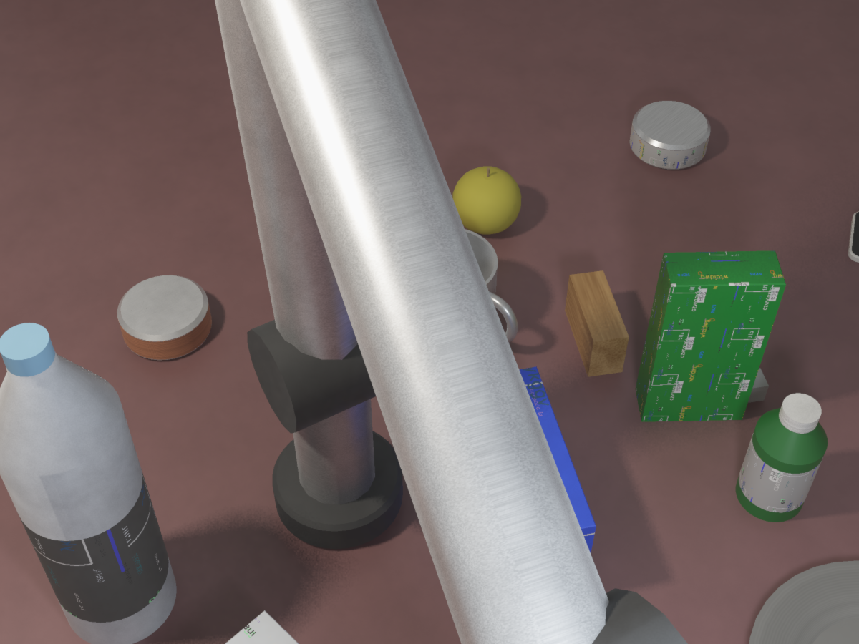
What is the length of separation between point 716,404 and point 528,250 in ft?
0.880

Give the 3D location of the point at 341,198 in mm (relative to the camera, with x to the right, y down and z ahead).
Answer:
(-39, -55, 526)

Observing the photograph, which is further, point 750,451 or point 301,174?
point 750,451

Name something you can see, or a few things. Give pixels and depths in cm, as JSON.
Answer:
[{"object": "bottle", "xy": [81, 492], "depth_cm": 77.4}]

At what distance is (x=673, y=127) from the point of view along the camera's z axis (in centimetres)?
129.9

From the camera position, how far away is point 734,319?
38.23 inches

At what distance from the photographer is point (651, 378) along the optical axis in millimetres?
1025

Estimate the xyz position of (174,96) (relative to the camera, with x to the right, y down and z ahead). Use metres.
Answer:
(-0.298, -0.263, 1.389)

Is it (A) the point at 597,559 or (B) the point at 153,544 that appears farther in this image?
(A) the point at 597,559

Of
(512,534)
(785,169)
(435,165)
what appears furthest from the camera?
(785,169)

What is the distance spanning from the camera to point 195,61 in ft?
4.713

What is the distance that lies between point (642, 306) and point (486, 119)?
1.071 feet

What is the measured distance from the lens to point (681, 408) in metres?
1.057

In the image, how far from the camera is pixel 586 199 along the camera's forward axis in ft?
4.170

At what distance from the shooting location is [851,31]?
58.35 inches

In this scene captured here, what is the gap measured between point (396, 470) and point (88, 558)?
0.271 meters

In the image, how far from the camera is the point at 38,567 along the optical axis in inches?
38.19

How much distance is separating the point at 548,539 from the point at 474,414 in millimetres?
58
